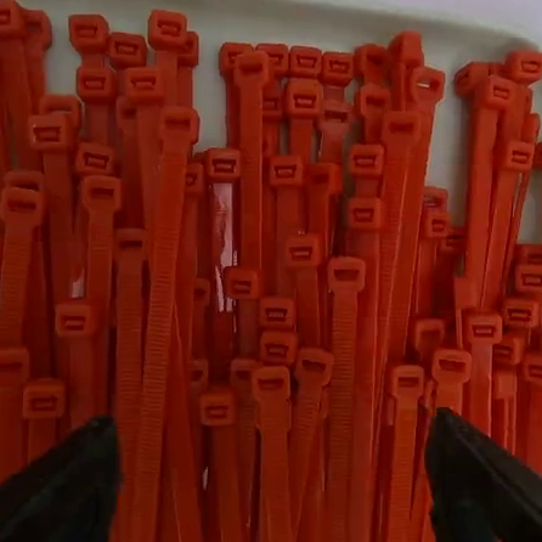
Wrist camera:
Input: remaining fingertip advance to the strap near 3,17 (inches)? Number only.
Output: 2.2
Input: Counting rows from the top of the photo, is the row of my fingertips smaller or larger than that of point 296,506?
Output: smaller
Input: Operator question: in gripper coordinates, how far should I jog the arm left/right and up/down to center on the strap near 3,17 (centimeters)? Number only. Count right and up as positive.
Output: -6.5, 7.6
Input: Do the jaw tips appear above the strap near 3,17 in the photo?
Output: no
